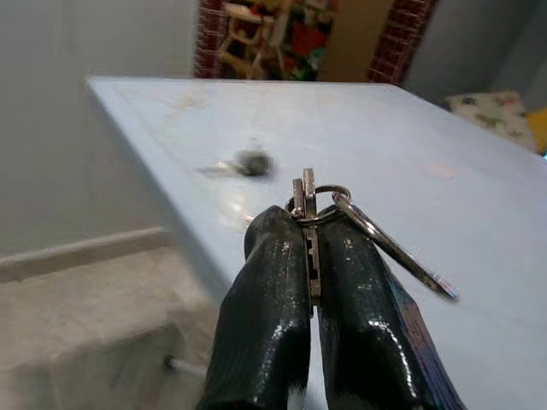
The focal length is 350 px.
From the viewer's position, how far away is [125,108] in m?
0.468

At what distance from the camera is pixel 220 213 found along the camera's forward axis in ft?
1.030

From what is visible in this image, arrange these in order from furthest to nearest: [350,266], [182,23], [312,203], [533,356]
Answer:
[182,23] → [533,356] → [312,203] → [350,266]

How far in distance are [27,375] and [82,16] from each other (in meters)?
0.871

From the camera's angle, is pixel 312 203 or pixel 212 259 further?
pixel 212 259

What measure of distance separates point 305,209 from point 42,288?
1.192 metres

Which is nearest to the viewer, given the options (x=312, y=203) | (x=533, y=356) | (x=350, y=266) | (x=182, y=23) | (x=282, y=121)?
(x=350, y=266)

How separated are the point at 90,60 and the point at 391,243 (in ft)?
3.228

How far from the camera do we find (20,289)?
1.010 m

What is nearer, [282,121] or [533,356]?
[533,356]

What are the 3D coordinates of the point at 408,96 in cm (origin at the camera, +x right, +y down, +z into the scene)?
(35.2, -27.6, 90.8)

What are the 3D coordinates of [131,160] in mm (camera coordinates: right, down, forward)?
(-154, -44, 374)

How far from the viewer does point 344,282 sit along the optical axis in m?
0.068

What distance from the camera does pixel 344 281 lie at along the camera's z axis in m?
0.068

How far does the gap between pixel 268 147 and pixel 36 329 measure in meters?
0.891

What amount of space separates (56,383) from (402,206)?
3.006 ft

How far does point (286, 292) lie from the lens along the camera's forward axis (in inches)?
2.49

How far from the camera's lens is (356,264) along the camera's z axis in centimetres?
7.0

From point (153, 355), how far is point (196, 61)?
813 millimetres

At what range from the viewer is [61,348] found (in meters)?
0.900

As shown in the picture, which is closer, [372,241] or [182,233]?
[372,241]

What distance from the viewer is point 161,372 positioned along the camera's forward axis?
0.896 metres

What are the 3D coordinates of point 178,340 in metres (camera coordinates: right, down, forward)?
(-0.269, 0.391, 0.977)
